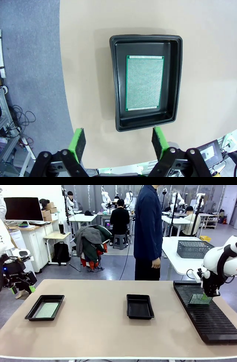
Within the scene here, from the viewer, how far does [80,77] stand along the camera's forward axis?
250 millimetres

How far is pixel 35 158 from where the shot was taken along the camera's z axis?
54.72 inches

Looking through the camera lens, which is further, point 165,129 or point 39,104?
point 39,104

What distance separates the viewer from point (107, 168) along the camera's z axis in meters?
0.519

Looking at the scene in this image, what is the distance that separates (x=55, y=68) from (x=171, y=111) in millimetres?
1033

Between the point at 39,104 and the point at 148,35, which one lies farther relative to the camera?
the point at 39,104

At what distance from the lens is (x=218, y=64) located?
290 millimetres

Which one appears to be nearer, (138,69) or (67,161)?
(67,161)

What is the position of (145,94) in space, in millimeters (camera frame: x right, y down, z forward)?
(57, 9, 283)

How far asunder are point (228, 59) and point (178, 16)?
0.221 metres

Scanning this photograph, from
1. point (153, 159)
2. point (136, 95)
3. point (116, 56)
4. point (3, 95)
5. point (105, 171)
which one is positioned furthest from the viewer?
point (3, 95)

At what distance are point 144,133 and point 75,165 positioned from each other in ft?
0.872

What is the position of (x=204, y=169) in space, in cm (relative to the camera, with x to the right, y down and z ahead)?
(6.3, 5.9, 7.0)

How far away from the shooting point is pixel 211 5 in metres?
0.228

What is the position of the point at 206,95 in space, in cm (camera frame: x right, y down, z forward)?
(24.8, 1.4, 31.9)

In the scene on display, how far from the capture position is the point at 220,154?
0.576 m

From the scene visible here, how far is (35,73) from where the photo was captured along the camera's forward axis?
40.43 inches

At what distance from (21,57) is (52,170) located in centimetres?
123.5

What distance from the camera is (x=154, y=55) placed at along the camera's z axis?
254 mm

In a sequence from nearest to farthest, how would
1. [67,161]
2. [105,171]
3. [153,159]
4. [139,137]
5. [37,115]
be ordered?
1. [67,161]
2. [139,137]
3. [153,159]
4. [105,171]
5. [37,115]

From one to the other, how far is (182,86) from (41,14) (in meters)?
1.146

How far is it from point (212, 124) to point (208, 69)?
0.215 metres

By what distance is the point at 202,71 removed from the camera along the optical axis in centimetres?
29.0
